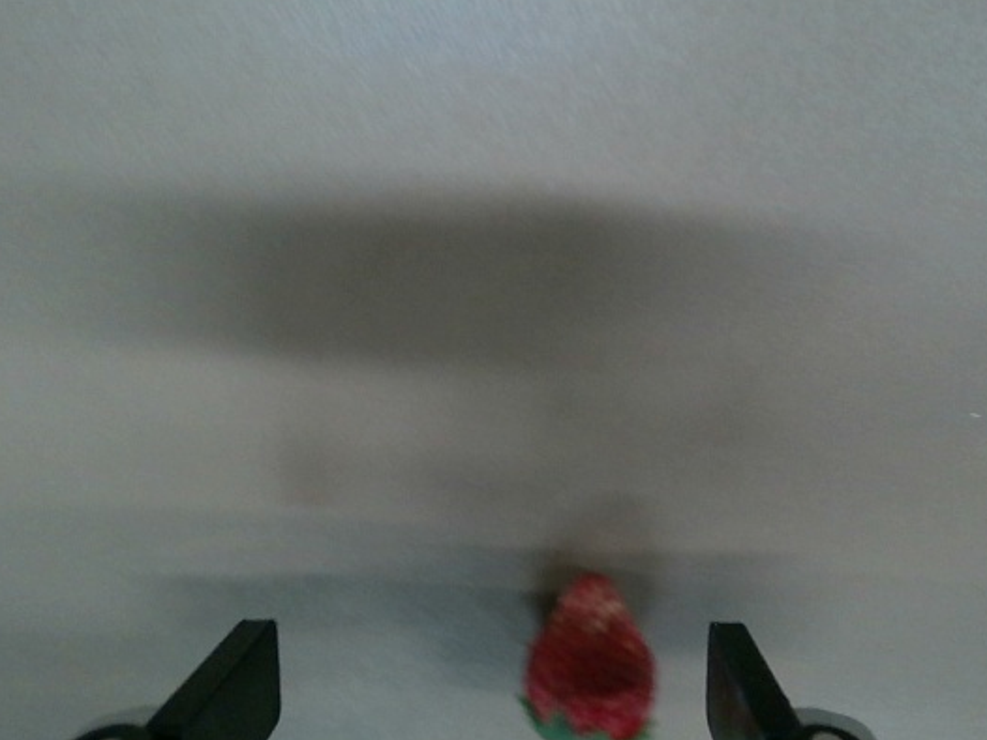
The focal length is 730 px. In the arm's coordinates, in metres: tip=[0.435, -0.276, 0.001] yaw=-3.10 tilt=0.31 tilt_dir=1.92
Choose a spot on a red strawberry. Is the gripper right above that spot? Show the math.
Red strawberry: at (592, 665)
Going straight down, the gripper lands at: (493, 618)
Error right in the image ≈ 0.020 m
Error up in the image ≈ 0.001 m
Image right, in the arm's axes = (cos(yaw), sin(yaw)) = (cos(-3.10), sin(-3.10)) = (-0.999, -0.042)
Image up, in the arm's axes = (-sin(yaw), cos(yaw)) = (0.042, -0.999)
Move = error right * image right + error up * image up = 0.020 * (-0.999, -0.042) + 0.001 * (0.042, -0.999) = (-0.020, -0.002) m
Target = tip + move = (0.435, -0.276) + (-0.020, -0.002) = (0.415, -0.278) m
Distance to move = sqrt((-0.020)^2 + (-0.002)^2) = 0.02010 m
Lined up (within 0.02 m)? 0.02010 >= 0.02, so no
